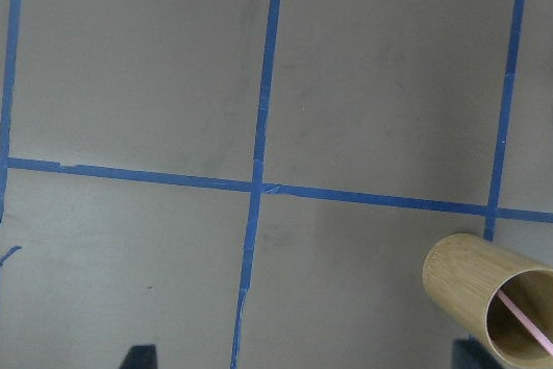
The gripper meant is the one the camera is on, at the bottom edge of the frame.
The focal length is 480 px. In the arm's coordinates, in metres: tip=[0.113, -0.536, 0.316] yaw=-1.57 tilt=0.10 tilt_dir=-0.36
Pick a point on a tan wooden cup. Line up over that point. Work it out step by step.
Tan wooden cup: pixel (466, 268)
Where the gripper would land: (267, 231)
Offset right in the image ≈ 0.167 m
Offset up in the image ≈ -0.026 m
Image right, in the arm's axes = (cos(yaw), sin(yaw)) = (cos(-1.57), sin(-1.57)) = (0.001, -1.000)
Image up, in the arm's axes = (-sin(yaw), cos(yaw)) = (1.000, 0.001)
Move = offset right * image right + offset up * image up = 0.167 * (0.001, -1.000) + (-0.026) * (1.000, 0.001) = (-0.026, -0.167) m
New position = tip + move = (0.113, -0.536) + (-0.026, -0.167) = (0.087, -0.703) m
Distance to move = sqrt((-0.026)^2 + (-0.167)^2) = 0.169 m
Lined up already (within 0.02 m)? 0.169 >= 0.02, so no
